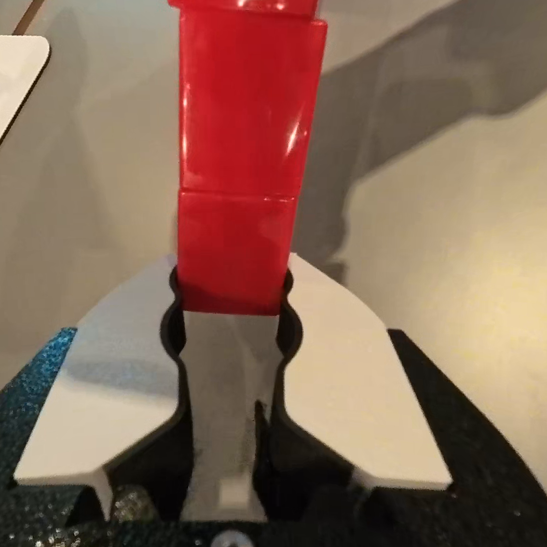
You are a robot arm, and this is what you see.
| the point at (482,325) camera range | 0.185 m |
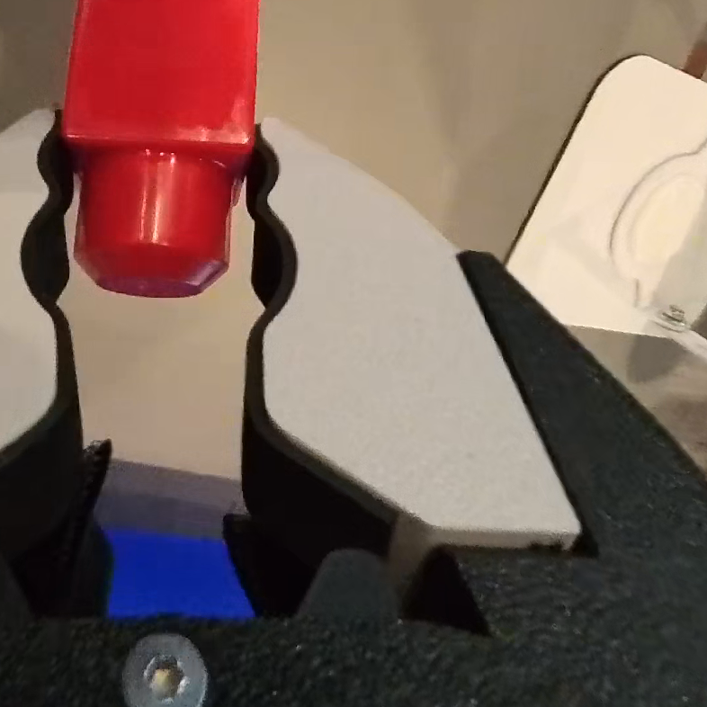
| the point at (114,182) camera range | 0.107 m |
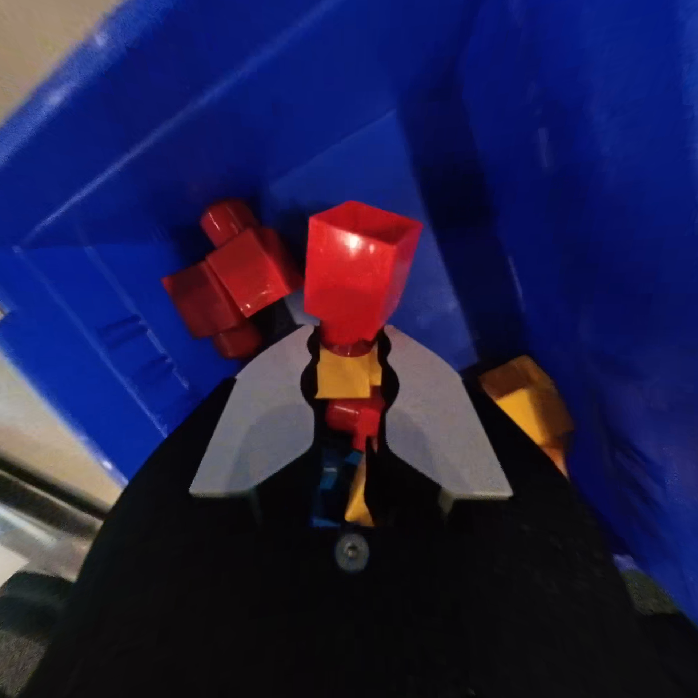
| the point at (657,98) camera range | 0.065 m |
